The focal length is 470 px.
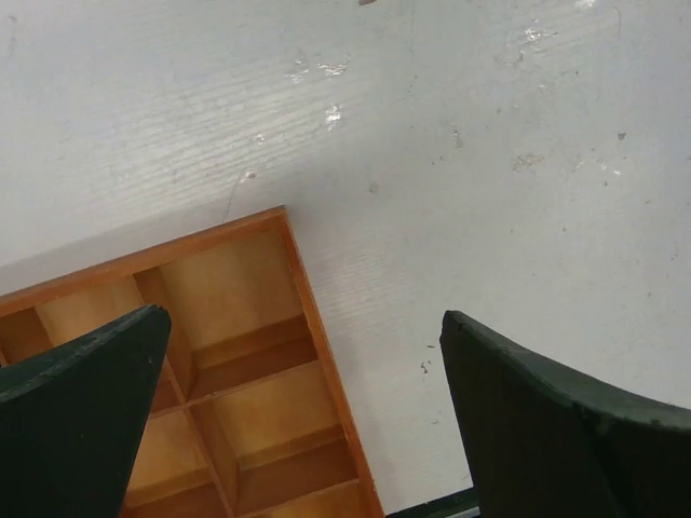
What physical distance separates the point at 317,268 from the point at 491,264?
118 millimetres

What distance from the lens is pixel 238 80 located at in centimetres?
27.6

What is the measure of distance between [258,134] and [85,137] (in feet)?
0.339

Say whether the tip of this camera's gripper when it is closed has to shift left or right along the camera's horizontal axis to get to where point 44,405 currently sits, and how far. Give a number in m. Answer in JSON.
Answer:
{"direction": "left", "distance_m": 0.041}

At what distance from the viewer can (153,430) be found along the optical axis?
31.3 centimetres

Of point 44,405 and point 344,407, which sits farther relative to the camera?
point 344,407

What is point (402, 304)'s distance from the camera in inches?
12.57

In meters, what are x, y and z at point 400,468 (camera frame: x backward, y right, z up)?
(-0.346, 0.040, -0.156)

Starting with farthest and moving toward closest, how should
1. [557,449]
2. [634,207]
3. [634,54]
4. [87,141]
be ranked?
[634,207] > [634,54] > [87,141] > [557,449]

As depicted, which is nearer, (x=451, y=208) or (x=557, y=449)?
(x=557, y=449)

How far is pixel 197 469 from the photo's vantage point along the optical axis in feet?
1.047

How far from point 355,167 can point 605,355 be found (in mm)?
229

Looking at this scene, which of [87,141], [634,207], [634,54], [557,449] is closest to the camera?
[557,449]

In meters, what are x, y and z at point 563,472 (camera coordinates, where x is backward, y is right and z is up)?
(-0.076, 0.035, -0.034)

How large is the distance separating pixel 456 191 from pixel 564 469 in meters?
0.247

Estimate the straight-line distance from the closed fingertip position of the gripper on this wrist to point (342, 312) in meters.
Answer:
0.167

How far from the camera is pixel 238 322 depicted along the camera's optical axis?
0.997 feet

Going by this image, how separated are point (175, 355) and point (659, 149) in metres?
0.339

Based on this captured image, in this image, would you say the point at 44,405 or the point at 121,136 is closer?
the point at 44,405

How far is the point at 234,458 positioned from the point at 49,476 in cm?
25.9

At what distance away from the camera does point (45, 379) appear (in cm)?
8.3

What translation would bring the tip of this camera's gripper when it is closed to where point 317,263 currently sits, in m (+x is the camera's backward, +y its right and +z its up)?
(-0.157, -0.004, 0.016)

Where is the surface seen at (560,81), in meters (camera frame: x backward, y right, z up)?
(-0.302, 0.135, 0.112)

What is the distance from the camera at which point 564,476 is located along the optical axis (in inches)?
2.98

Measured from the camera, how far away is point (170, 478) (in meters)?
0.318

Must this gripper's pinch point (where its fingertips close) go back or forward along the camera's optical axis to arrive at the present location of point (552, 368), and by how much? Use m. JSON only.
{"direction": "back", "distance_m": 0.052}

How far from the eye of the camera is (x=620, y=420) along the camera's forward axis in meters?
0.065
